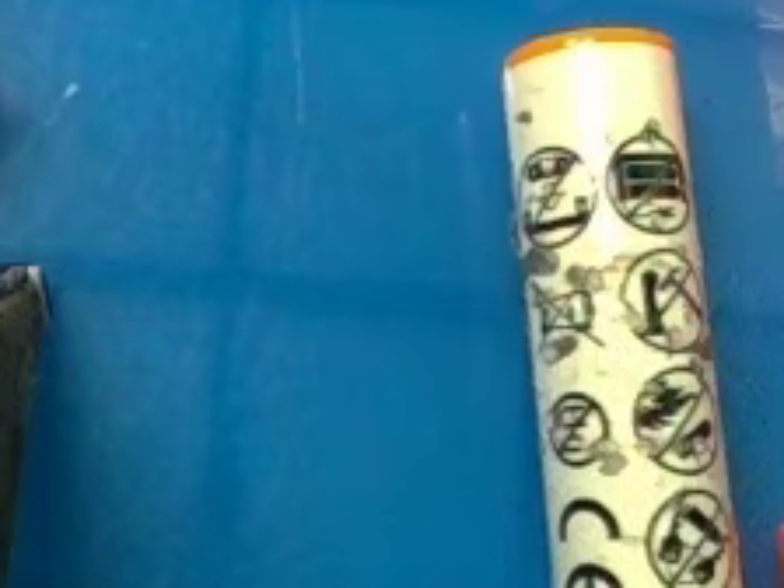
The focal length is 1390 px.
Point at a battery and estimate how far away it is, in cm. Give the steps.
Position in the image: (645, 551)
Edges: (533, 361), (710, 344)
Apparent size = sqrt((710 - 533)^2 + (361 - 344)^2) = 178 px
True size: about 1.3 cm
Depth = focal length * true size / apparent size = 1390 * 1.3 / 178 = 10.2 cm
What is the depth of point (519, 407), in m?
0.111
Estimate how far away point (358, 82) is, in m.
0.115
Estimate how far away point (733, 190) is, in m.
0.118
